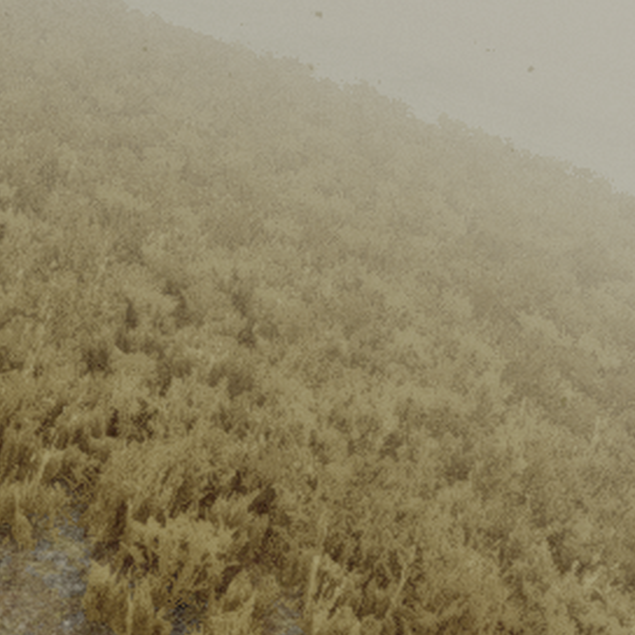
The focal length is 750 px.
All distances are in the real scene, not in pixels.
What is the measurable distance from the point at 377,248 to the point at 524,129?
58.9 feet

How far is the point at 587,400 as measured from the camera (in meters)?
7.20

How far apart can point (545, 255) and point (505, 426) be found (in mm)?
5114

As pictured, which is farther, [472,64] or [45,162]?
[472,64]

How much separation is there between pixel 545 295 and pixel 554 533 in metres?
4.29

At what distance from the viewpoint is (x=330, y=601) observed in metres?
4.74

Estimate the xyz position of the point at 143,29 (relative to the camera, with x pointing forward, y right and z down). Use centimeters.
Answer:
(2015, -482, -811)

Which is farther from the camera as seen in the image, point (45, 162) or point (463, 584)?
point (45, 162)

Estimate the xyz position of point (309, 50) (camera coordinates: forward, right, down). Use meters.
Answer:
(28.27, -0.29, -10.64)

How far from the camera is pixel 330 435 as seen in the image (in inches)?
227

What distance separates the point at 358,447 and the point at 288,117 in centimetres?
1002

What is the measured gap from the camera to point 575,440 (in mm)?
7181

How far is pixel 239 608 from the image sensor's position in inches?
173

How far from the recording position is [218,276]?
7.90 meters

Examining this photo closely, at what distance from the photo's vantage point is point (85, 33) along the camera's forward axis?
16.6 m

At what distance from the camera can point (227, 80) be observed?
50.9 feet

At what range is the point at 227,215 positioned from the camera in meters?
8.86

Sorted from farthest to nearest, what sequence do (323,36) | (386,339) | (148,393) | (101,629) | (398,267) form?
(323,36)
(398,267)
(386,339)
(148,393)
(101,629)

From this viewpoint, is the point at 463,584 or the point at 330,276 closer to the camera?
the point at 463,584

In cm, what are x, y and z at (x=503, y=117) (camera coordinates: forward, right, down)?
(2610, 680, -737)

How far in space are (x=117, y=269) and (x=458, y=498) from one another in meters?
4.00

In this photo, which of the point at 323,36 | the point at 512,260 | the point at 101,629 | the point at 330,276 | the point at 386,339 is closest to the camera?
the point at 101,629
